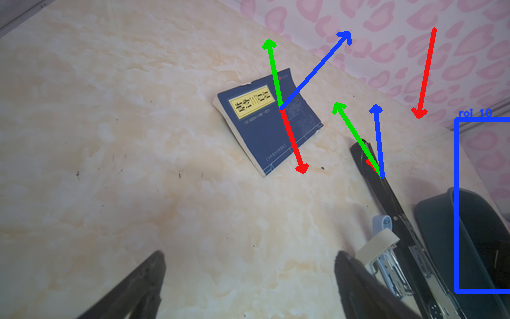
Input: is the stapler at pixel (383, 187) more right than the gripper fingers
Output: yes
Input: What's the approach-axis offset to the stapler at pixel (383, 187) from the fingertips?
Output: 19.9 centimeters
